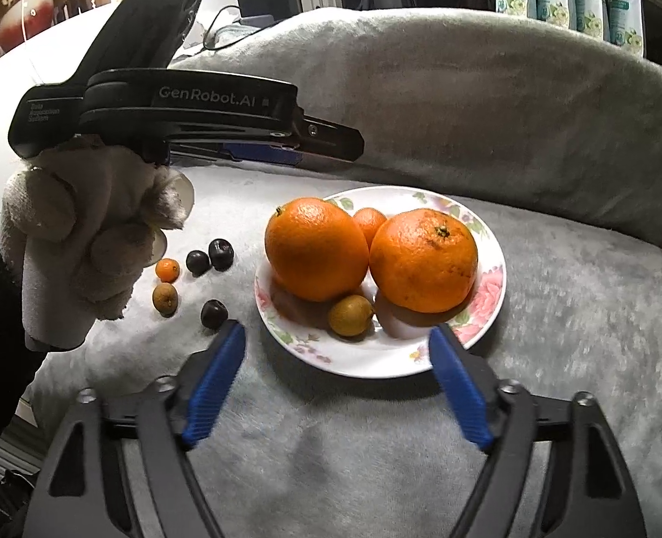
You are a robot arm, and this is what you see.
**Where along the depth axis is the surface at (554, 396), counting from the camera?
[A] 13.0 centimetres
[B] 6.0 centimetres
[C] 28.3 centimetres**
A

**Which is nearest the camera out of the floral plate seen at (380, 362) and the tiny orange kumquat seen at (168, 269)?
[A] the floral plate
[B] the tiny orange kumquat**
A

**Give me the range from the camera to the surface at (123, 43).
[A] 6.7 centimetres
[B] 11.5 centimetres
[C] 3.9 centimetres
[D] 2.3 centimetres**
A

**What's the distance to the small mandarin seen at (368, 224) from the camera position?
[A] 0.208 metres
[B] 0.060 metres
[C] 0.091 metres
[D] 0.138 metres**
A

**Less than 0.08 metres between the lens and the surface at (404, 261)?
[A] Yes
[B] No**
B

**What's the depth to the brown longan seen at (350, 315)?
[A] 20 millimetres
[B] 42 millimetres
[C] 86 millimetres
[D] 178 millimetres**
D

